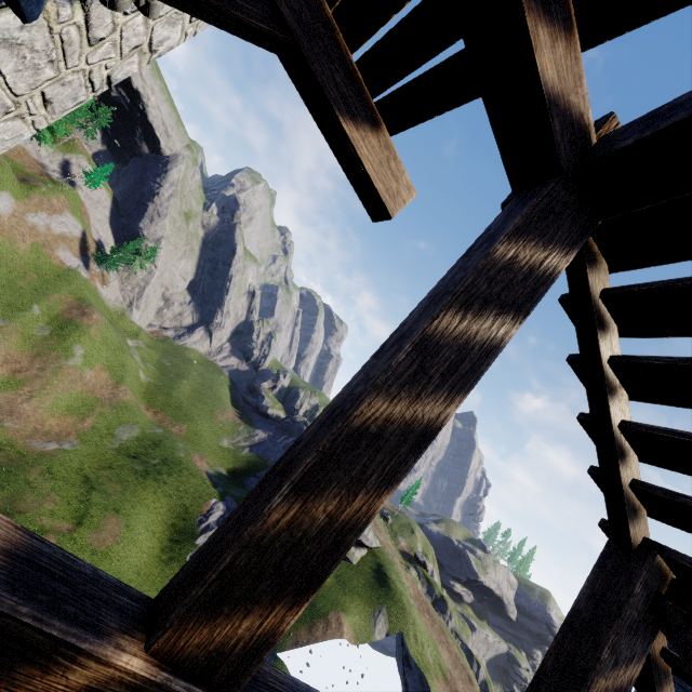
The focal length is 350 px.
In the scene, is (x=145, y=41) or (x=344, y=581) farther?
(x=344, y=581)

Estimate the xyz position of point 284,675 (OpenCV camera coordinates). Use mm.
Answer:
(-258, 1388, 1459)

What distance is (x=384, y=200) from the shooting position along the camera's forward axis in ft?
8.90

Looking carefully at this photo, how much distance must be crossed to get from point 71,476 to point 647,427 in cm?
4544

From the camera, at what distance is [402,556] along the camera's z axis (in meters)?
64.1

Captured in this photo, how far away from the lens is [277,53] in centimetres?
227

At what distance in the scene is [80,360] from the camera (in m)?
44.8

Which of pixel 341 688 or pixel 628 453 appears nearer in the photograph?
pixel 628 453

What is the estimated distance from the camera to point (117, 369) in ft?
167

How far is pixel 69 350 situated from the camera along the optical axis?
144 feet

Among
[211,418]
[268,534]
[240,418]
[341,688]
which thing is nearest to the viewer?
[268,534]

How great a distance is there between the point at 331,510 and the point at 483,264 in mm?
1174

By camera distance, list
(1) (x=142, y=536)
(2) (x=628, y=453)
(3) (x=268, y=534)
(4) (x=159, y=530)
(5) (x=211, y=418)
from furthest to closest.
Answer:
(5) (x=211, y=418)
(4) (x=159, y=530)
(1) (x=142, y=536)
(2) (x=628, y=453)
(3) (x=268, y=534)

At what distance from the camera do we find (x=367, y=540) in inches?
1861

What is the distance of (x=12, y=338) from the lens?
1534 inches

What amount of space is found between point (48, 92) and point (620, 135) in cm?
520

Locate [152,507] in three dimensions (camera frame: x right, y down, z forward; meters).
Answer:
(-21.49, 18.00, 38.53)

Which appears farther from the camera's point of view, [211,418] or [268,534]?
[211,418]

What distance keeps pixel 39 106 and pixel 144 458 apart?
156ft

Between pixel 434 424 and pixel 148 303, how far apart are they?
3174 inches

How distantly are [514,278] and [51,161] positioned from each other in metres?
80.4

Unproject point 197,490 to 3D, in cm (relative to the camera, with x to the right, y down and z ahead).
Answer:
(-1862, 1808, 4334)

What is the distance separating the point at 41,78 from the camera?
11.2ft
